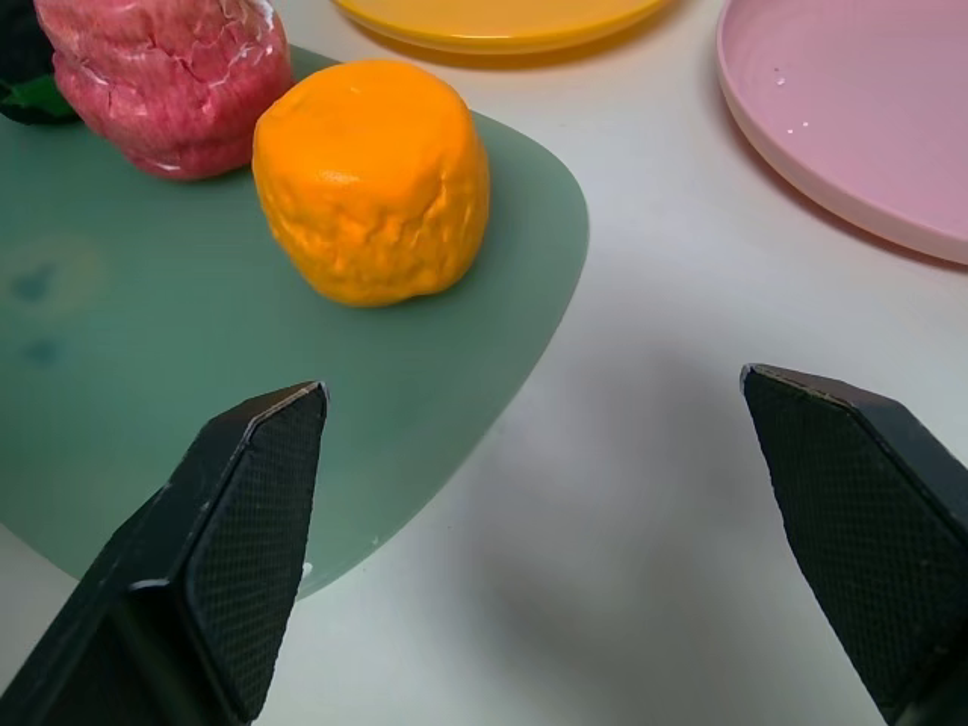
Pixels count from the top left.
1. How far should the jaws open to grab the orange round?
about 0.063 metres
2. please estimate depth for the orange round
about 0.148 metres
